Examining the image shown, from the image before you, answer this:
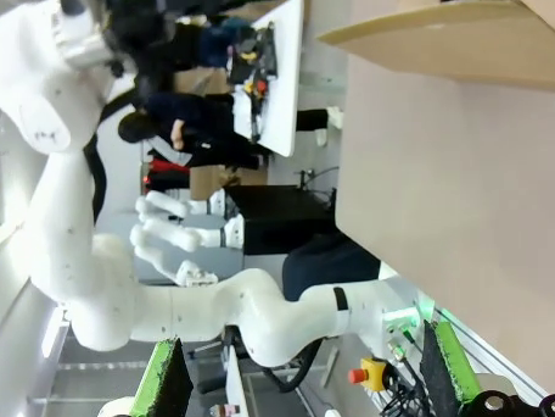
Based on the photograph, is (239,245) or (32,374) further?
(32,374)

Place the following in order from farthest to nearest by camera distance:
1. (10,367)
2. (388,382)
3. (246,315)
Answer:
(10,367) → (388,382) → (246,315)

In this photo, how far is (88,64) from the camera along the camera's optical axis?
1.319 feet

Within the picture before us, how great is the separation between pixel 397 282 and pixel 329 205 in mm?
2146

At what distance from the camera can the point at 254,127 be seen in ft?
6.714

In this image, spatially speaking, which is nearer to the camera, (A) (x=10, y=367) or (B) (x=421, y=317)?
(B) (x=421, y=317)

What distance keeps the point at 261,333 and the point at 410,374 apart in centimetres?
37.7

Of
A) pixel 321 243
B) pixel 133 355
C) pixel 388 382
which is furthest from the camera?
pixel 133 355

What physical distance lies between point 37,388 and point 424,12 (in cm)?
476.4

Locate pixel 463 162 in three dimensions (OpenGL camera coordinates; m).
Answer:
(0.263, 0.068, -0.592)

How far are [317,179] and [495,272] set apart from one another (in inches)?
121.67

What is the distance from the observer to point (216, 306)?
86.6 centimetres

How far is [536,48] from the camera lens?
276mm

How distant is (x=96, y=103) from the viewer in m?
0.461

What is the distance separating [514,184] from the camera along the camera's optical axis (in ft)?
1.619

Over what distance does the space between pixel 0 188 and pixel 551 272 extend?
13.144 feet

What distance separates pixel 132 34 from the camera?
0.372 meters

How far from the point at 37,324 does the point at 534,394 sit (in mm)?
4714

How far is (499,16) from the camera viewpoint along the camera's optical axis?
0.807ft

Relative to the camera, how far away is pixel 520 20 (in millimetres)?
236

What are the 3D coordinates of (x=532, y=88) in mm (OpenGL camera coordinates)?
(299, 146, -453)

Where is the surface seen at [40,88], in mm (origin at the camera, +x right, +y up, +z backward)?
(-238, 124, -393)

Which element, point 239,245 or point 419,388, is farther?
point 239,245
